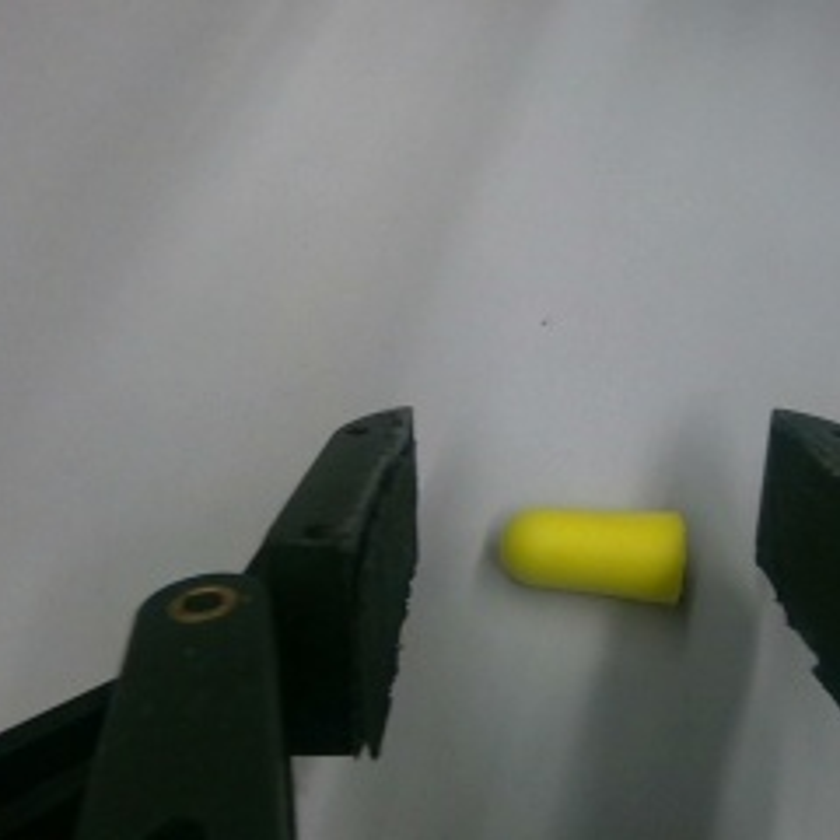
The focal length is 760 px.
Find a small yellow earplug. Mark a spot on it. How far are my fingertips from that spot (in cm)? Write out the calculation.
Where the fingertips would meet: pixel (589, 470), depth ≈ 11.4 cm
Small yellow earplug: pixel (603, 551), depth ≈ 10.2 cm
Ahead = object depth - fingertip depth = 10.2 - 11.4 = -1.2 cm
Right of the fingertips ≈ 0.1 cm
Down from the fingertips ≈ 1.0 cm
Straight-line distance = √(ahead² + right² + down²) = √((-1.2)² + 0.1² + 1.0²) = 1.6 cm
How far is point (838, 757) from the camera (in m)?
0.104
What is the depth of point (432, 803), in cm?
9.8
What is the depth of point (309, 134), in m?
0.143
